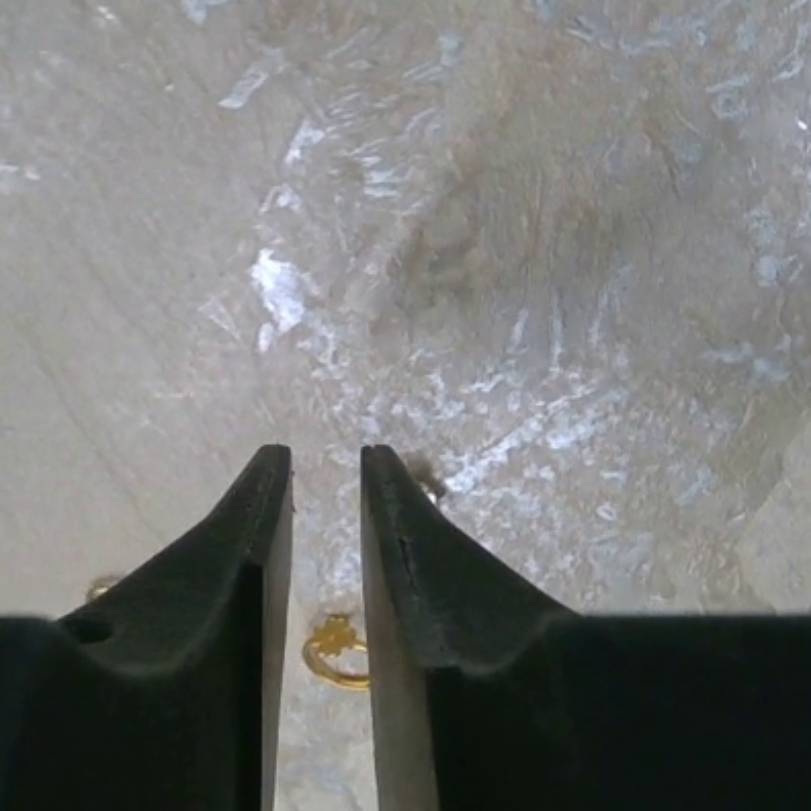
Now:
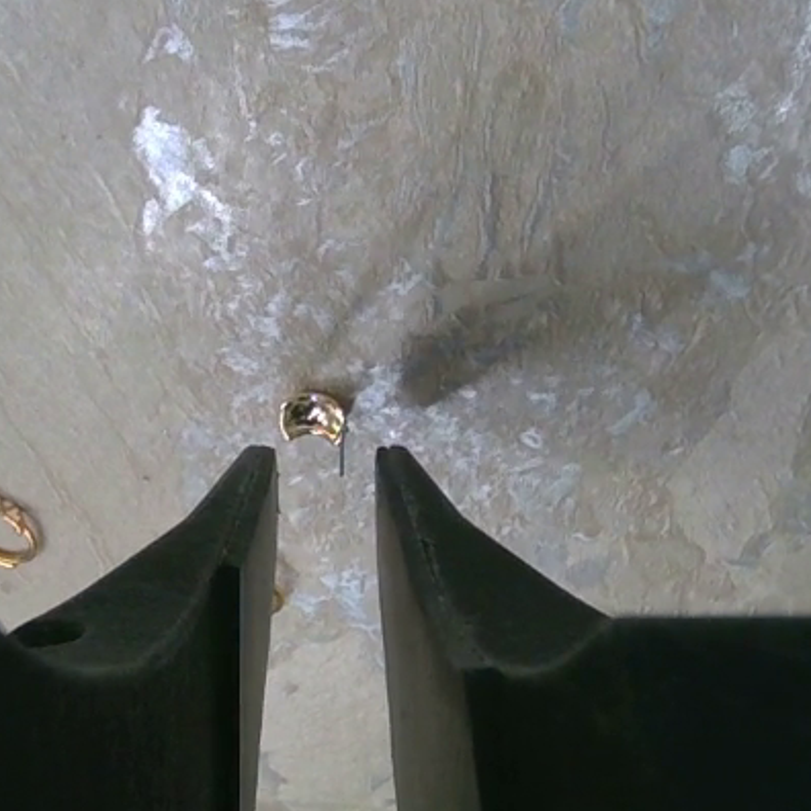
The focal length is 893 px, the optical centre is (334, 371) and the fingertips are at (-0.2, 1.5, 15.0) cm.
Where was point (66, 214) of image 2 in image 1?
[194, 338]
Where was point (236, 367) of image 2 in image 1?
[341, 461]
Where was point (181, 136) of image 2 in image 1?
[291, 270]
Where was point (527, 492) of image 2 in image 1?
[606, 560]
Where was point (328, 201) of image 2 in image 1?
[418, 318]
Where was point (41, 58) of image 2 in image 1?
[174, 214]
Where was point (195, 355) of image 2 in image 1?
[305, 452]
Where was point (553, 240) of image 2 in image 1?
[615, 340]
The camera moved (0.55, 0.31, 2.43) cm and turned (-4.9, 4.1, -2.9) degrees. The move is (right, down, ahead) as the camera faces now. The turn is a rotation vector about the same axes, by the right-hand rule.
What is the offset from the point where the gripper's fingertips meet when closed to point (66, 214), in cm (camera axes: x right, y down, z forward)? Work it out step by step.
Match in image 1: (194, 338)
Lens distortion: small
With the camera's turn undone = (194, 338) rotated by (4.9, -4.1, 2.9) degrees = (130, 251)
Parallax in x = 130 - 66 = 64 px
Pixels from centre = 130 - 334 = -204 px
Depth = (focal length * move right - pixels from centre * move ahead) / parallax = (893 * 0.55 - (-204) * 2.43) / 64 = (491.15 - (-495.72)) / 64 = 986.87 / 64 = 15.4 cm
Right of the camera = (x - centre x) * depth / focal length = (66 - 334) * 15.4 / 893 = -4.6 cm
Down from the camera = (y - centre y) * depth / focal length = (214 - 371) * 15.4 / 893 = -2.7 cm
From the fingertips = (right, down, depth) - fingertips = (-4.6, -2.7, 15.4) - (-0.2, 1.5, 15.0) = (-4.4, -4.2, 0.4) cm
Between the fingers? no
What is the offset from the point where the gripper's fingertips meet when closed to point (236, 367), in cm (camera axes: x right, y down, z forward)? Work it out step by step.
Match in image 1: (341, 461)
Lens distortion: small
With the camera's turn undone = (341, 461) rotated by (4.9, -4.1, 2.9) degrees = (275, 383)
Parallax in x = 275 - 236 = 39 px
Pixels from centre = 275 - 334 = -59 px
Depth = (focal length * move right - pixels from centre * move ahead) / parallax = (893 * 0.55 - (-59) * 2.43) / 39 = (491.15 - (-143.37)) / 39 = 634.52 / 39 = 16.3 cm
Right of the camera = (x - centre x) * depth / focal length = (236 - 334) * 16.3 / 893 = -1.8 cm
Down from the camera = (y - centre y) * depth / focal length = (367 - 371) * 16.3 / 893 = -0.1 cm
From the fingertips = (right, down, depth) - fingertips = (-1.8, -0.1, 16.3) - (-0.2, 1.5, 15.0) = (-1.6, -1.6, 1.3) cm
Between the fingers? no
